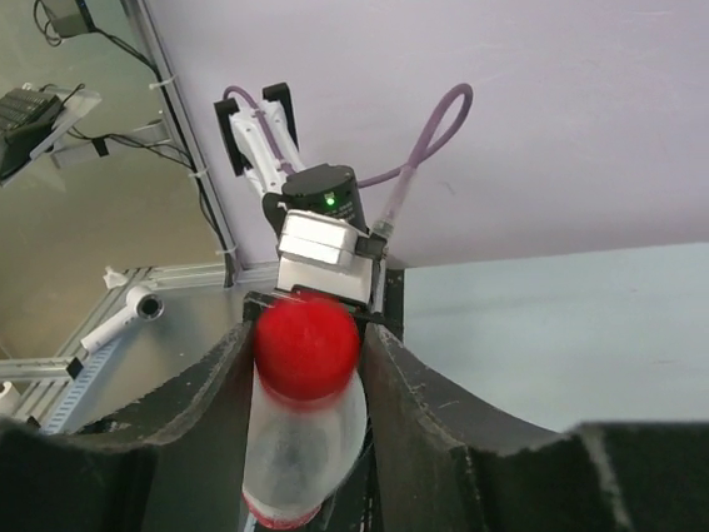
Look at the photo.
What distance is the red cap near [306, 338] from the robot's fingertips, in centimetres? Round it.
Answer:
1 cm
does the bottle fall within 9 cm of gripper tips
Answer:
yep
